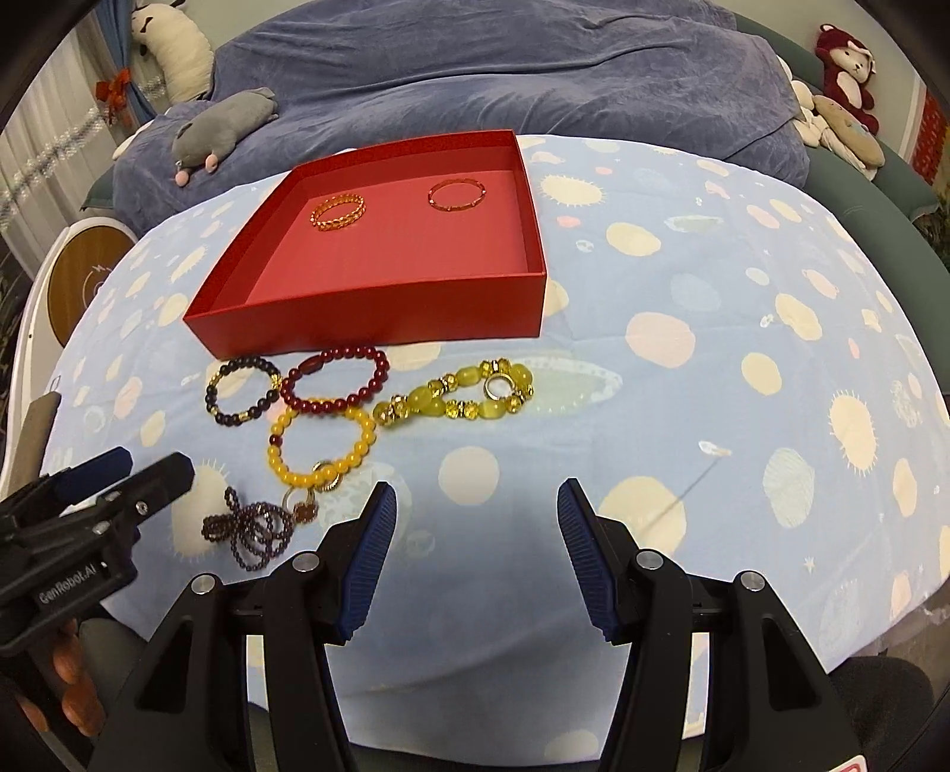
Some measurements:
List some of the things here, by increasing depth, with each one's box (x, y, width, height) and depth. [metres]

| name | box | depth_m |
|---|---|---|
| black bead bracelet | [201, 486, 94, 86] | 0.165 |
| yellow bead bracelet | [267, 406, 109, 84] | 0.175 |
| yellow bead bracelet | [372, 358, 162, 68] | 0.185 |
| black bead bracelet | [205, 355, 77, 71] | 0.208 |
| thin red bracelet | [280, 346, 110, 68] | 0.214 |
| red box | [184, 131, 362, 228] | 0.257 |

